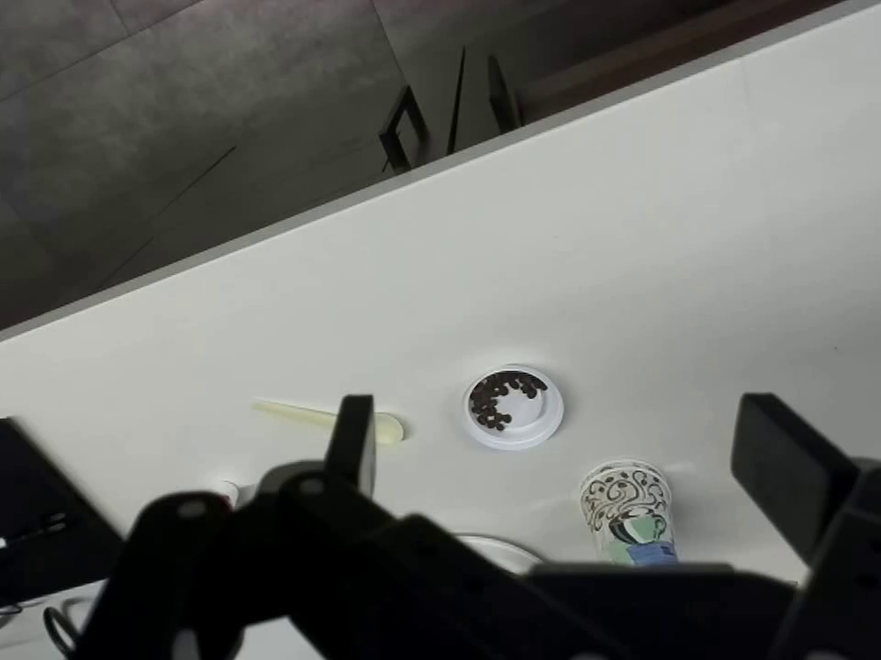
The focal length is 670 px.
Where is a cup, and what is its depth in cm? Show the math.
Position in the image: (628, 513)
Edge pixels: (584, 517), (670, 509)
Size in the image = √((670 - 584)² + (517 - 509)²) = 86 px
Physical size ≈ 8.3 cm
Depth = focal length · physical size / size in the image = 670 · 8.3 / 86 = 64.7 cm
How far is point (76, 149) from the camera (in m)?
2.026
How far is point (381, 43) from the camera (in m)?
1.820
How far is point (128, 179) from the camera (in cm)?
206.5
